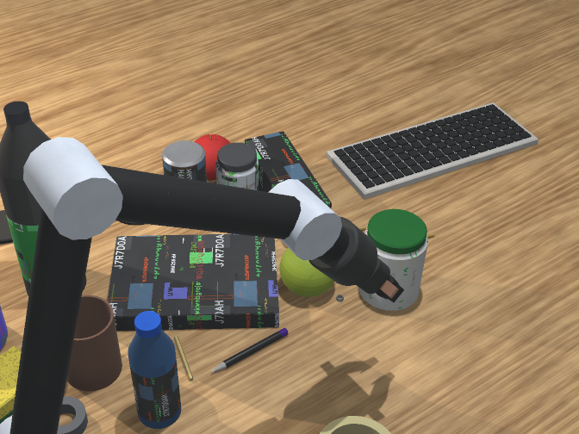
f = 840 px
The depth of pixel 86,41 is six feet.
Seen from the camera, the mug at pixel 96,350 lies at a depth of three feet.
Of pixel 228,114 and pixel 245,369, the lower depth value goes to pixel 245,369.
